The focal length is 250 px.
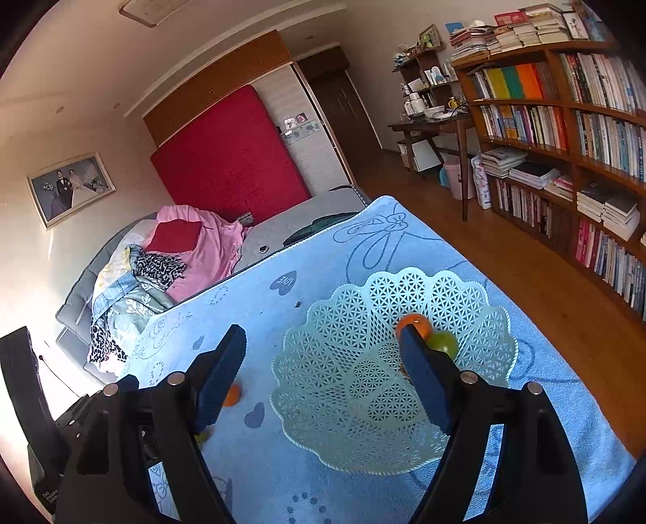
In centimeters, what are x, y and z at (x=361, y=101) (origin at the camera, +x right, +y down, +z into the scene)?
(90.3, -351.9, 447.1)

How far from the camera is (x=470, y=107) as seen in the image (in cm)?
115.6

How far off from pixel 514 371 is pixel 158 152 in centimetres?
403.2

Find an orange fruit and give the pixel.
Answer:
(418, 320)

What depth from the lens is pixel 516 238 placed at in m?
1.200

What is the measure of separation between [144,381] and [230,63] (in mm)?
3790

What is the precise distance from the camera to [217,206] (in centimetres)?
310.8

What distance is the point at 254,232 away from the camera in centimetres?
223.4

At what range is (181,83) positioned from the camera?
8.237ft

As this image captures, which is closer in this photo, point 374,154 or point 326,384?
point 326,384

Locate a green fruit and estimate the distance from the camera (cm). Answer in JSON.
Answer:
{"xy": [444, 343], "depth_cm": 19.5}

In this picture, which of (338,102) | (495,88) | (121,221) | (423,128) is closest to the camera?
(495,88)

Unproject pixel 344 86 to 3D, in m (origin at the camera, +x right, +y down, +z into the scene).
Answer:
(0.529, -3.912, 4.406)

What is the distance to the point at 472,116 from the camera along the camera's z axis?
1189mm

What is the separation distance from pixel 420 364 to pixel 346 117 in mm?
5679

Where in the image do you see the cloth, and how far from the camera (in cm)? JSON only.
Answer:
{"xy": [263, 463], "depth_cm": 19.8}

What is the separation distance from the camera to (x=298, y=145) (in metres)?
3.089

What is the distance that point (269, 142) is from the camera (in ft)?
9.065

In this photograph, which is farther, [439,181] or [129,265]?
[439,181]

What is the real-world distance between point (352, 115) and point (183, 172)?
3727 millimetres
